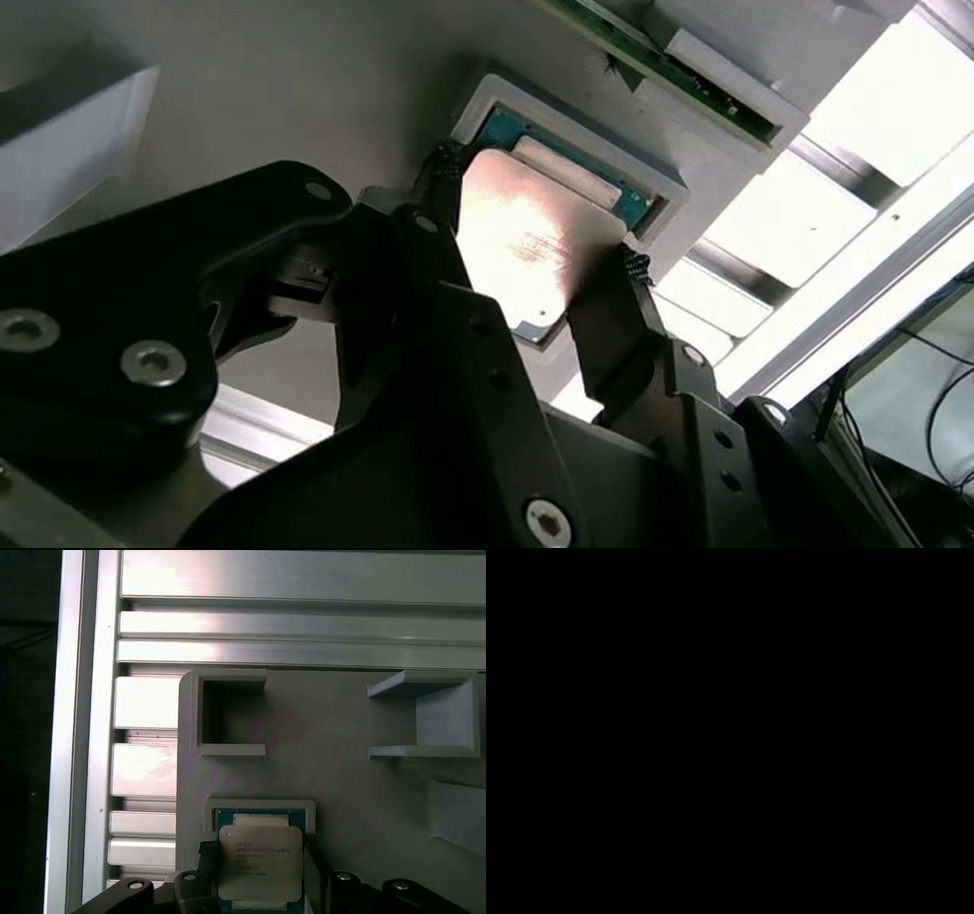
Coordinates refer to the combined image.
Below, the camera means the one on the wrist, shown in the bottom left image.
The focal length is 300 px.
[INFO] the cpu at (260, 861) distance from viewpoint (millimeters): 150
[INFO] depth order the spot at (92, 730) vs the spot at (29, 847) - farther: spot at (29, 847)
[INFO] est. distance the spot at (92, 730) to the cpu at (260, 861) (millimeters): 122
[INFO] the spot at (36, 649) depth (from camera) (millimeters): 1047
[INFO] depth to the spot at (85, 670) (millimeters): 182
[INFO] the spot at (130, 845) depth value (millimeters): 176
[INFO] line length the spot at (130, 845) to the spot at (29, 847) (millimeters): 1095
